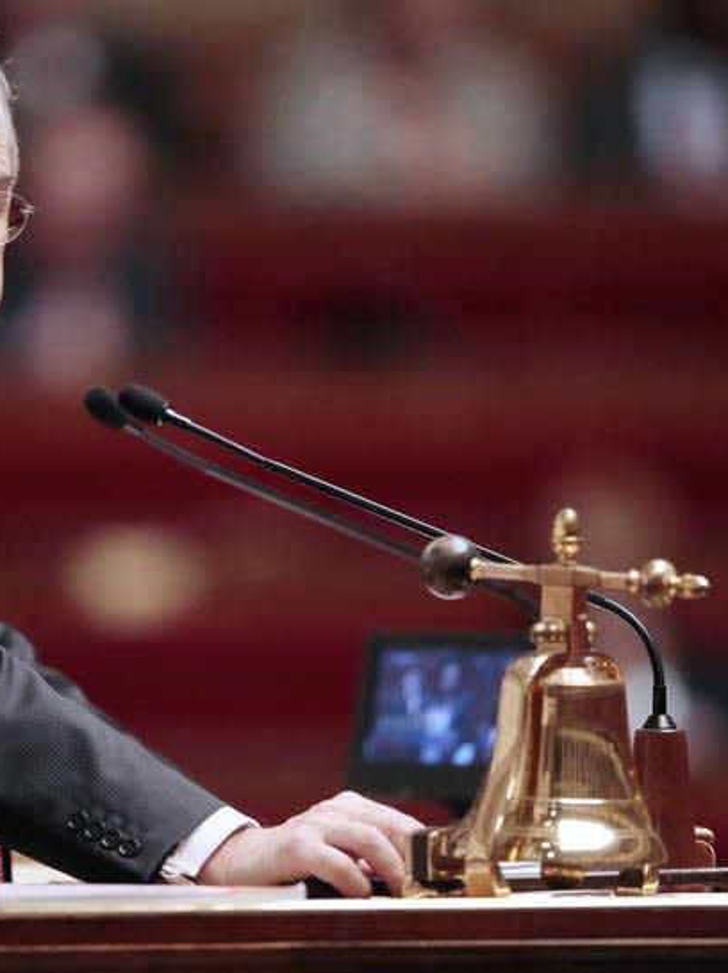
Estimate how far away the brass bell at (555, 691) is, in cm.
1006.3
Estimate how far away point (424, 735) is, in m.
10.76
